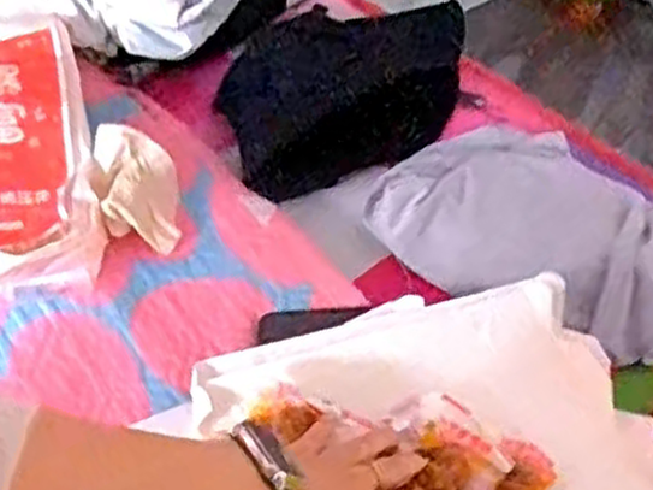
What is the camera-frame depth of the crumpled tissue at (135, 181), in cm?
76.2
